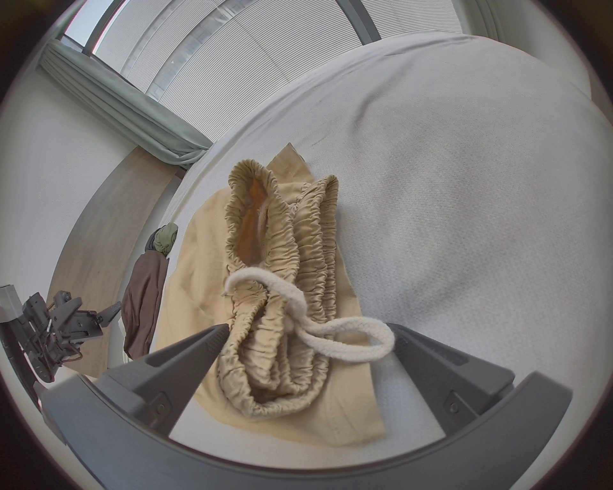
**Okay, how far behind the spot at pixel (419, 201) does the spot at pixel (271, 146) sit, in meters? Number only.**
0.174

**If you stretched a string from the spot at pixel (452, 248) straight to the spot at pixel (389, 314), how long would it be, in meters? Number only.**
0.050

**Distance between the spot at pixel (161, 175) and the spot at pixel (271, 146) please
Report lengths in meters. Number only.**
1.228

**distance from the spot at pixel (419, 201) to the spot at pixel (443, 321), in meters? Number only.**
0.072

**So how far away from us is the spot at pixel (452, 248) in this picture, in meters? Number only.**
0.071

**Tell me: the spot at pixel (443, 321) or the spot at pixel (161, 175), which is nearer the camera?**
spot at pixel (443, 321)

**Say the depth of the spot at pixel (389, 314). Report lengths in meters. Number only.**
0.078

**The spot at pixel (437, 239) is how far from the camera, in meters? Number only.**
0.078

